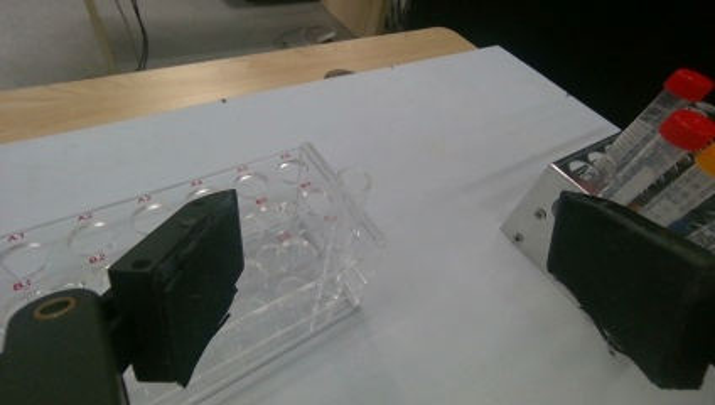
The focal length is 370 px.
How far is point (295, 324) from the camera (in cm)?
19.4
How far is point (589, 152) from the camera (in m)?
0.257
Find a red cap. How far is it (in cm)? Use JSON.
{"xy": [688, 85], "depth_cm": 21.5}
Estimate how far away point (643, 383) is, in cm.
23.0
